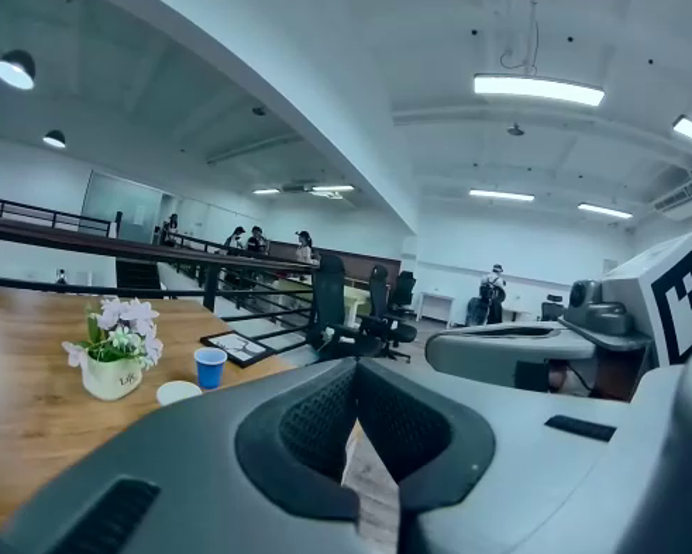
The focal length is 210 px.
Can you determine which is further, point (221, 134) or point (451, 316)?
point (451, 316)

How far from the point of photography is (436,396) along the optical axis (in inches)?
2.62

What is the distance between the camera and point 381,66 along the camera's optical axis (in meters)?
1.955

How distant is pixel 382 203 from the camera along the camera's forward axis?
10.942ft

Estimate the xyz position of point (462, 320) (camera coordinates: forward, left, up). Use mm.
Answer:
(4757, -2816, -1101)

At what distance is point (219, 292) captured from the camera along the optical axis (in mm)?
1252

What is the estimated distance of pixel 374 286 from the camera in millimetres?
2476

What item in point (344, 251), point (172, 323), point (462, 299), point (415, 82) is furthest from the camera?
point (344, 251)

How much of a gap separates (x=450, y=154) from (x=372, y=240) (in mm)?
2823

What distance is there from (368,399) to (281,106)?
1888 millimetres

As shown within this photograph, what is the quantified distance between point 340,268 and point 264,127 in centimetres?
354.3

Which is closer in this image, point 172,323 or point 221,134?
point 172,323

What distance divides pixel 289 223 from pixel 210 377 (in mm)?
6036

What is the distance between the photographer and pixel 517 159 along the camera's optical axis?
9.604 feet

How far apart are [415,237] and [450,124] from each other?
2958mm

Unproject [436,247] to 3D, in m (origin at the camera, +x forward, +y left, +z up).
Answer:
(5.060, -2.266, 0.723)

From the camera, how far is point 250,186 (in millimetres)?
5787

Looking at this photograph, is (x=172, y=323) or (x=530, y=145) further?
(x=530, y=145)

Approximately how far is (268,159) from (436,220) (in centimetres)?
459.2

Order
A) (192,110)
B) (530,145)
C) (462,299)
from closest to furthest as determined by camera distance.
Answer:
1. (530,145)
2. (192,110)
3. (462,299)

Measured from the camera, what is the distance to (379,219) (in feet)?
18.035

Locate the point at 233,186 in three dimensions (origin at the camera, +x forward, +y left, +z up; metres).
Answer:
(5.579, 3.369, 2.620)

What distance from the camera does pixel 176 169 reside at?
13.933 feet
